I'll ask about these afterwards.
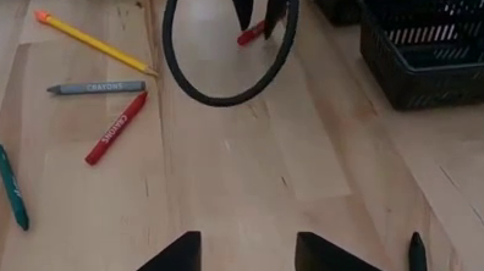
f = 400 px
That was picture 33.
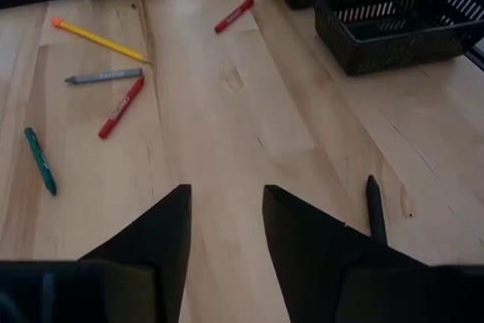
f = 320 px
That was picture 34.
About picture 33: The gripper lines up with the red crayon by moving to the left.
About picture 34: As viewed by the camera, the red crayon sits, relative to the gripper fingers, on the left.
